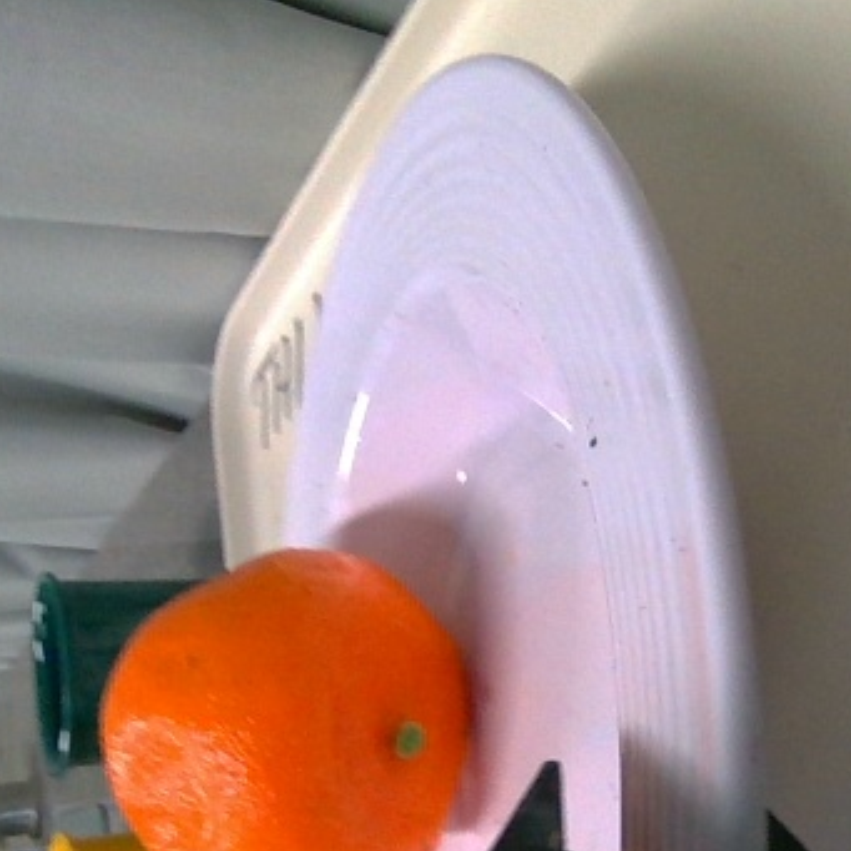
1. Which half of the frame is the better place to drop a tool that must not touch the orange at (x=285, y=712), left or right?
(A) right (B) left
(A)
2. Say the orange at (x=285, y=712) is blown rightward. Does it drift toward the edge or the middle of the image?
(A) the middle (B) the edge
(A)
